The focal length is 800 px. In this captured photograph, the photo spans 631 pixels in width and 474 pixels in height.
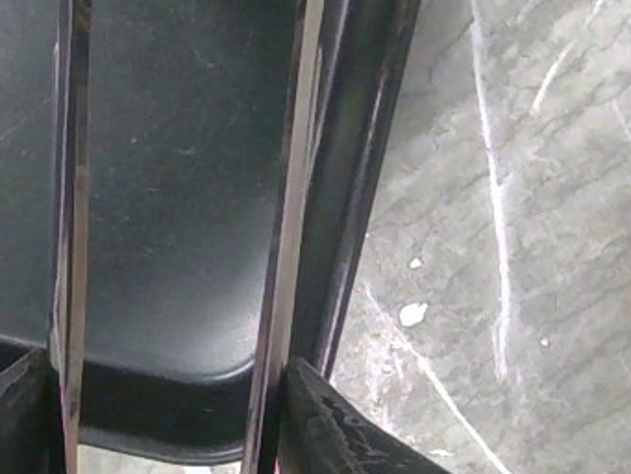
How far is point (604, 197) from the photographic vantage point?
0.23 meters

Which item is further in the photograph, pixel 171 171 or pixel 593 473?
pixel 593 473

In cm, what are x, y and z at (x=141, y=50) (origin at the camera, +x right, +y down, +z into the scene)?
(-4.7, -5.0, 21.3)

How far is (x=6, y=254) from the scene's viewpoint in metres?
0.23

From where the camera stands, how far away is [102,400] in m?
0.23

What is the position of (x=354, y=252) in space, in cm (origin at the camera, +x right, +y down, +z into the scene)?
(0.9, 0.4, 20.5)

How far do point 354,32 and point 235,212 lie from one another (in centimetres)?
5.8

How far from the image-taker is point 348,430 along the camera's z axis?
105 millimetres

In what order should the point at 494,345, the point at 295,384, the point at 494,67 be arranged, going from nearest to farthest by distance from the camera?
the point at 295,384, the point at 494,67, the point at 494,345

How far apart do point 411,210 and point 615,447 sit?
3.76 inches

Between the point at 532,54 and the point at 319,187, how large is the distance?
0.208 feet

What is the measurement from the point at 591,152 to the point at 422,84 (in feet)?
0.16

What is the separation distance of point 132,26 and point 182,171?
0.135 ft

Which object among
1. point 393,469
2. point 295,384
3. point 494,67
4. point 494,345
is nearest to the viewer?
point 393,469

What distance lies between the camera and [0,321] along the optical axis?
235mm

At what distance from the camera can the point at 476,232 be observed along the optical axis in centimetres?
22.9

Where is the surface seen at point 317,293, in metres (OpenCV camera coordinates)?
(0.000, 0.015, 0.217)

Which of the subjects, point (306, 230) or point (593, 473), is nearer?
point (306, 230)

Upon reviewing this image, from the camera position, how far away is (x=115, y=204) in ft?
0.74

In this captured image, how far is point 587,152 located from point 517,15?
4.1 cm

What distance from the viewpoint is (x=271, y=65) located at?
0.704 feet

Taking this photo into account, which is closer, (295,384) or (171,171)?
(295,384)

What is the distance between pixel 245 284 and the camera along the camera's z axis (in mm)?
232
